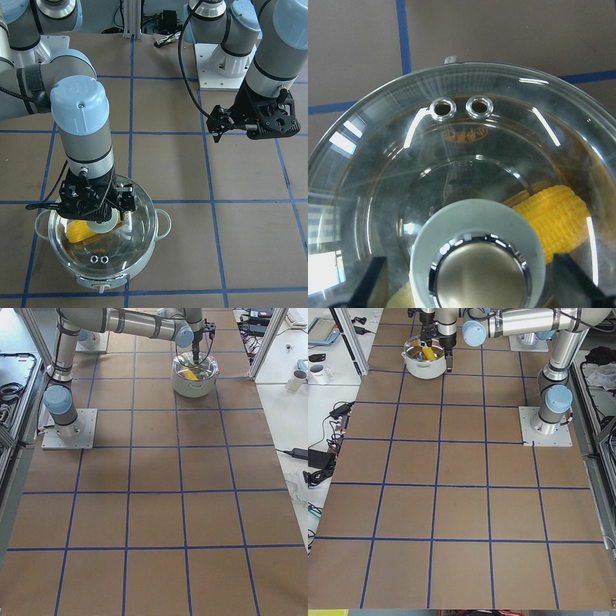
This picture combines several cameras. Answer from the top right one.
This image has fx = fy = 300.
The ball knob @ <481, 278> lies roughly 3.7 centimeters from the fingertips.
